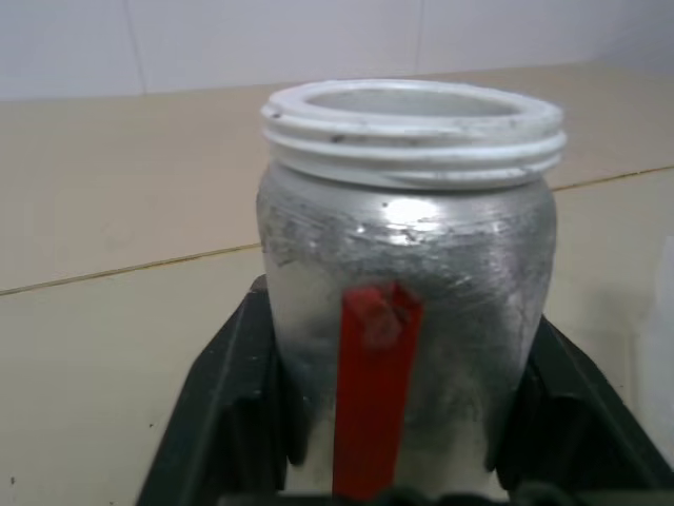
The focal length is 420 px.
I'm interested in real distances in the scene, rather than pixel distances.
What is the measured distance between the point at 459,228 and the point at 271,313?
0.118 ft

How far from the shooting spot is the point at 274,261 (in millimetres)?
61

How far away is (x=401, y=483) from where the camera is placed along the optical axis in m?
0.064

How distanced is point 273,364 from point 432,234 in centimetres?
3.1

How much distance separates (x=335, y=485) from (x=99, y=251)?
0.667 feet

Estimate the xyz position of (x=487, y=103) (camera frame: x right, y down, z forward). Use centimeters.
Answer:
(2.6, -2.6, 7.1)

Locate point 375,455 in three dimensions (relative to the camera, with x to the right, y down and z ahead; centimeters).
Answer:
(0.6, 3.0, 6.1)

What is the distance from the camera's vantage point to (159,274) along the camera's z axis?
8.13 inches

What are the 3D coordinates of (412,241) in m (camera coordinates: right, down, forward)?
(0.010, -0.002, 0.053)

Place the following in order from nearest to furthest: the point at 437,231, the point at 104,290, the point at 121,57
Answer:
the point at 437,231, the point at 104,290, the point at 121,57

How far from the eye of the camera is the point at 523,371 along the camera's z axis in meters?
0.064

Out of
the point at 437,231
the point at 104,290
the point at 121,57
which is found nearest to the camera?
the point at 437,231

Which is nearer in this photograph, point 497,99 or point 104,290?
point 497,99

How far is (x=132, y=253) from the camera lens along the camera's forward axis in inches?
8.54

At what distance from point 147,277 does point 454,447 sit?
0.181 metres

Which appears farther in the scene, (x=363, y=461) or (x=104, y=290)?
(x=104, y=290)

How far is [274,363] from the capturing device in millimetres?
64

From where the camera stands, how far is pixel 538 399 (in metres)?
0.061

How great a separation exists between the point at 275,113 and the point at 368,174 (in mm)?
16

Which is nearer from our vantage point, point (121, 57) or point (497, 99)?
point (497, 99)

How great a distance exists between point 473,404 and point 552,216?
0.030 metres

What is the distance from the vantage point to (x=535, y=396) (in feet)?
0.202

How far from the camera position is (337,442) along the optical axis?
6.2 centimetres
